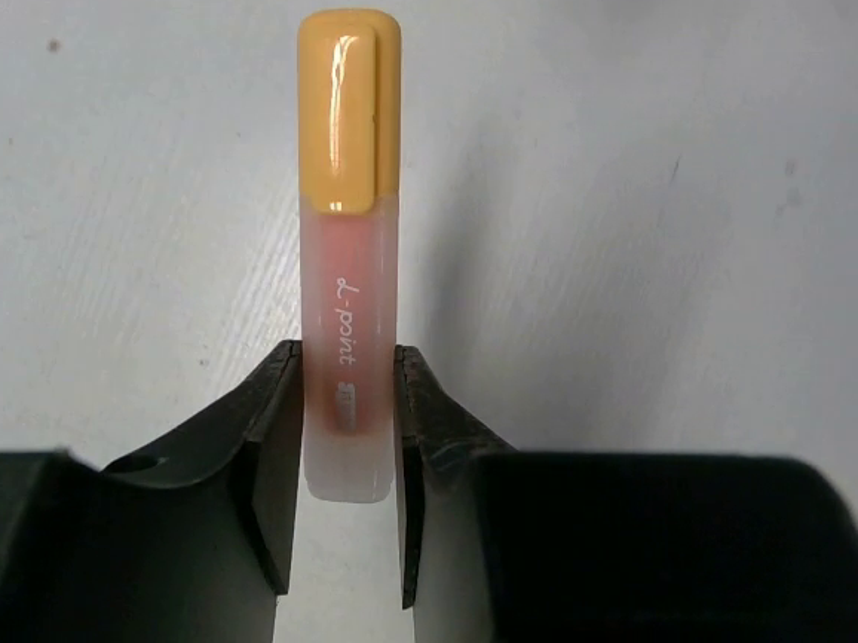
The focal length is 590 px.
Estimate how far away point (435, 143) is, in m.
0.289
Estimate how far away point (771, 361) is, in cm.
27.3
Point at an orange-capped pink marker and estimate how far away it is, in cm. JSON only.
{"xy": [348, 48], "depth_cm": 12.3}
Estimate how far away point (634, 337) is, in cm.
27.8
